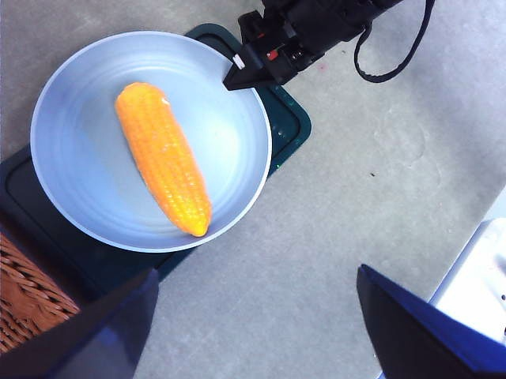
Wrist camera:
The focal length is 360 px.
Give three numbers, x, y, z, in mm: the position of the corn relative to the camera, with axes x right, y up, z backward.
(-81, 36, -292)
